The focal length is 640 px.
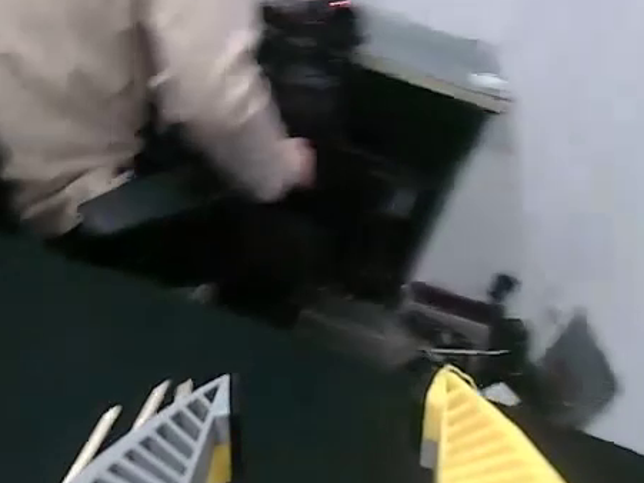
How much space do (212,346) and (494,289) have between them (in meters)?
1.55

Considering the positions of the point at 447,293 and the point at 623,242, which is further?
the point at 447,293

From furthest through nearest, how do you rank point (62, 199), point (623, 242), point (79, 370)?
point (623, 242), point (62, 199), point (79, 370)

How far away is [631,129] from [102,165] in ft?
3.91

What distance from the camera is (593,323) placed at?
144.2 centimetres

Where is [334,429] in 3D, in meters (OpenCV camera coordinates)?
(0.009, 0.134, 0.455)

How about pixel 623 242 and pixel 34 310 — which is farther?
pixel 623 242

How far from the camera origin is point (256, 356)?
493mm

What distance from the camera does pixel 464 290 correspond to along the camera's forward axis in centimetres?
198.3

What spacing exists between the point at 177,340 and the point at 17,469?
0.15 metres

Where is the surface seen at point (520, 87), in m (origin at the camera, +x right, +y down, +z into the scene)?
(0.525, -0.405, 1.772)

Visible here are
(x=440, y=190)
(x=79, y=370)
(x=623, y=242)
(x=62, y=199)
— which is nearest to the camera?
(x=79, y=370)

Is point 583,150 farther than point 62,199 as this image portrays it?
Yes

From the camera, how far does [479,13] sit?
1765 millimetres

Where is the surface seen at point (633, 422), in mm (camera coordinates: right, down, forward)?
(580, 338, 1217)

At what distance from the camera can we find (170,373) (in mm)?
449

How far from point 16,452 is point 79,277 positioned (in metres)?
0.17

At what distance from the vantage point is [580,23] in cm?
163.8

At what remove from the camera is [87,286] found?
0.50 m

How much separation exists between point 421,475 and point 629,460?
202mm

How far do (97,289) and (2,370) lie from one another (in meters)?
0.11

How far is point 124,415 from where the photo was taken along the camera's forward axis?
0.41 metres

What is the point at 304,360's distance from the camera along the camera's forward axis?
1.669ft
